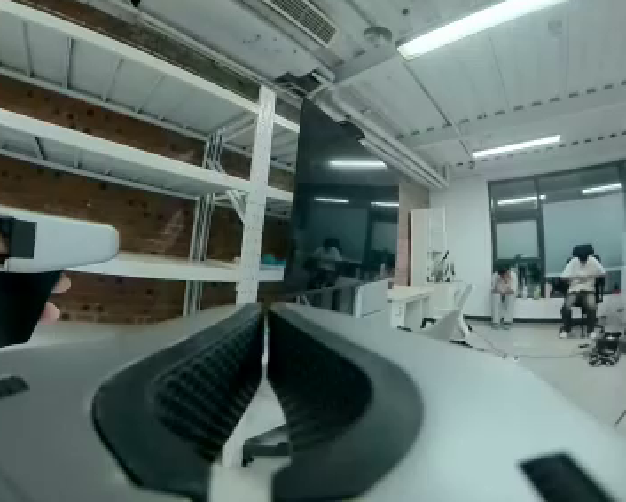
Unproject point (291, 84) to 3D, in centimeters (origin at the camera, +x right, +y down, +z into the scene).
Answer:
(-14.8, -144.6, 203.2)

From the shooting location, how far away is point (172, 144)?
4.806 ft

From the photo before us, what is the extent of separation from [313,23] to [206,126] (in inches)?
40.04

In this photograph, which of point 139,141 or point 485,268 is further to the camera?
point 485,268

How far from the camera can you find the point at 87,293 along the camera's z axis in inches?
46.17

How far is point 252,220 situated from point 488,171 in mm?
5130

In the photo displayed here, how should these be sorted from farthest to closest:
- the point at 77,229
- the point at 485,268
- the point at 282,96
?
the point at 485,268 > the point at 282,96 > the point at 77,229

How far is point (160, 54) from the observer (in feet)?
4.283

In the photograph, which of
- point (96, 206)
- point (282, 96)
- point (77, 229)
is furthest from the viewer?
point (282, 96)

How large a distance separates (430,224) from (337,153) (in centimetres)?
358.7

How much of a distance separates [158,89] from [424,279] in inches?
168.54

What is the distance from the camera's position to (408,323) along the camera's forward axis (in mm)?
3163

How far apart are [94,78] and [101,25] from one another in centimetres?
64.9

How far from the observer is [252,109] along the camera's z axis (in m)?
1.181

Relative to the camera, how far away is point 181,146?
1511 mm

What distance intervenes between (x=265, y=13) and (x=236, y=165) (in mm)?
1113

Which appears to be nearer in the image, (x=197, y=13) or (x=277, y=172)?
(x=197, y=13)

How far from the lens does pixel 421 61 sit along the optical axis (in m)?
2.064

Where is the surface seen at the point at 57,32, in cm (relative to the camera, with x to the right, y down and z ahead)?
(-94.2, -75.8, 48.5)

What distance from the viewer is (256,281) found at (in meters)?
1.270

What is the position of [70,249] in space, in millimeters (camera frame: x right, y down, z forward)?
(-113, 6, 97)

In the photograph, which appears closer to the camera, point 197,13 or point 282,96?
point 197,13

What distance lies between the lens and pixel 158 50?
1.289 metres
